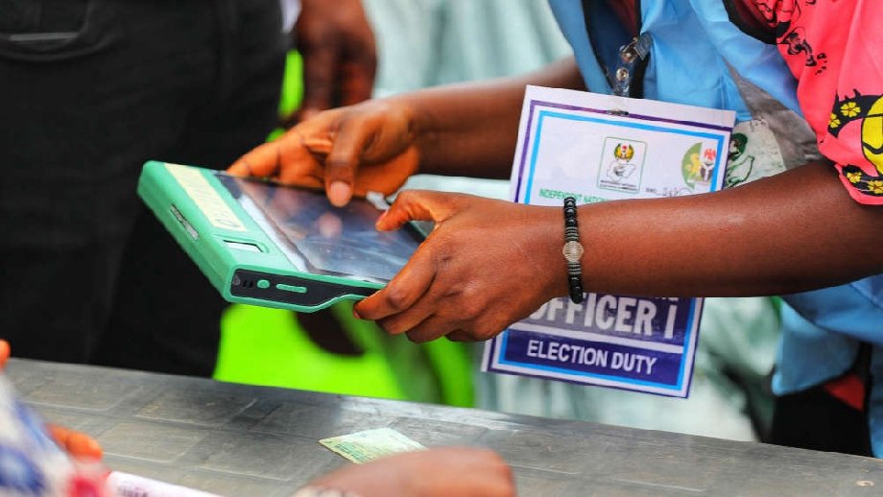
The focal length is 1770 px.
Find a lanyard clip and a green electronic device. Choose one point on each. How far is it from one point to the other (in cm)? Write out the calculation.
Lanyard clip: at (629, 62), depth ≈ 115.2 cm
Green electronic device: at (274, 238), depth ≈ 111.1 cm
Difference in the image plane ≈ 25.3 cm
Depth difference = 115.2 - 111.1 = 4.1 cm
Distance = √(difference in the image plane² + depth difference²) = √(25.3² + 4.1²) = 25.6 cm
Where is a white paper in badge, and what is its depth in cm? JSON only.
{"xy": [606, 173], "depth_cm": 115.1}
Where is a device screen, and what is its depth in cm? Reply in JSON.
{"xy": [325, 230], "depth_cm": 116.6}
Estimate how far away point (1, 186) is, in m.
1.331
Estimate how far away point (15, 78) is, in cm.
129.8
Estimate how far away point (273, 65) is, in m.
1.494
